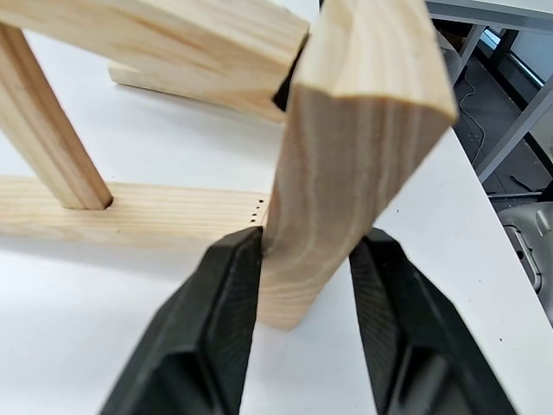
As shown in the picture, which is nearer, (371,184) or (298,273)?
(371,184)

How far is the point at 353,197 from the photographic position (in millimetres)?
62

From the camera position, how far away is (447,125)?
2.07 inches

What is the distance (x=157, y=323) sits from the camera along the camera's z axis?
6.0cm

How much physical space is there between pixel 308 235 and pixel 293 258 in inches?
0.57

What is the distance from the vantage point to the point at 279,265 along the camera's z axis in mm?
94

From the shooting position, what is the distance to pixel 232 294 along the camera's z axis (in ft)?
0.21

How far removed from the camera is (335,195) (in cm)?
6.4

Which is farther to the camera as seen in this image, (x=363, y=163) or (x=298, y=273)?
(x=298, y=273)

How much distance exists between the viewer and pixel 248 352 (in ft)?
0.24

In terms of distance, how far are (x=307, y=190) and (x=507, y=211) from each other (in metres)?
0.24

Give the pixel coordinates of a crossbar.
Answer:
(47, 129)

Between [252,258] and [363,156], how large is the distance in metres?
0.04

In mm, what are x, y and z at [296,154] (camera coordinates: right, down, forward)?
(2, -15, 59)

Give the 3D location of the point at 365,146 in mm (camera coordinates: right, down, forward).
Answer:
(16, -16, 55)

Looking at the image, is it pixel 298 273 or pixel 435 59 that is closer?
pixel 435 59

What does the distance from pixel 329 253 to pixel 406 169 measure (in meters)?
0.04

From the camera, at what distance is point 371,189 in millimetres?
60
